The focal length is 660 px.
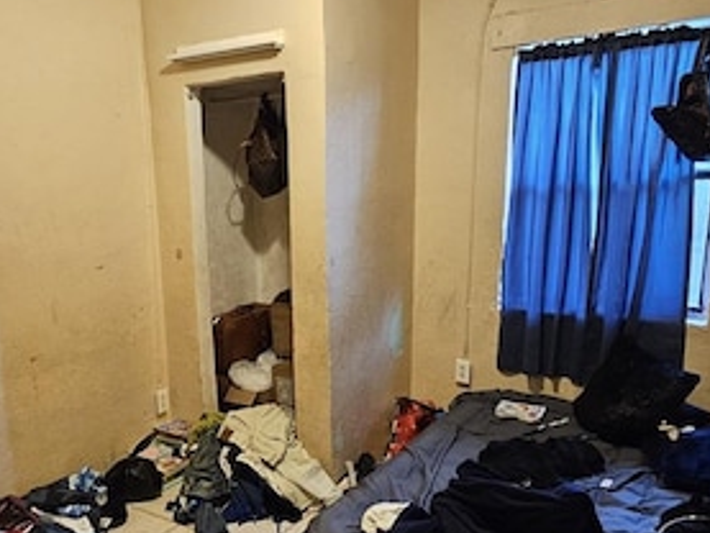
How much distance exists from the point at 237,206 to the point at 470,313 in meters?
1.48

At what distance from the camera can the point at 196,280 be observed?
3.33m

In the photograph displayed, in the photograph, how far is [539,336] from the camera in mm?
3347

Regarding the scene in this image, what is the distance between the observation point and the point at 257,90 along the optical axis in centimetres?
378

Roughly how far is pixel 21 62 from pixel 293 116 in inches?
45.5

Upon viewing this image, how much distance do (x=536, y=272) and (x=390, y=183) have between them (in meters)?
0.84

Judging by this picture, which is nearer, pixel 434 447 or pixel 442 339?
pixel 434 447

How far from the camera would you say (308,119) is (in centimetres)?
290

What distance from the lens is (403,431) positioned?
11.2 feet

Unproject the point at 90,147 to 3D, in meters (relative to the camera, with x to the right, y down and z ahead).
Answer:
(-1.24, -0.55, 3.04)

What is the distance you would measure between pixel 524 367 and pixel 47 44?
105 inches

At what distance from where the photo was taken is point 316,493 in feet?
9.61

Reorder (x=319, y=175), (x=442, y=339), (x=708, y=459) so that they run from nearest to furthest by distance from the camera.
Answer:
1. (x=708, y=459)
2. (x=319, y=175)
3. (x=442, y=339)

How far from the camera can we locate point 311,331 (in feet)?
9.98

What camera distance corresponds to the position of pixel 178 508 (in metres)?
2.83

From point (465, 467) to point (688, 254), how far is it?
1.42m

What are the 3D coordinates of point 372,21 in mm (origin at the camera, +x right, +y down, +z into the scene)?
(58, -1091, 3165)

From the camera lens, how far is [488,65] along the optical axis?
3404 mm

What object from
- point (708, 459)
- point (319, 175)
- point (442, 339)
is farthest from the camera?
point (442, 339)

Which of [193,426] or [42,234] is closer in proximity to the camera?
[42,234]

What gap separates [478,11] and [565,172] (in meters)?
0.89

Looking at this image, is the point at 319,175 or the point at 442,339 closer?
the point at 319,175

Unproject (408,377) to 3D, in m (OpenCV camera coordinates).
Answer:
(0.29, 0.64, 3.74)
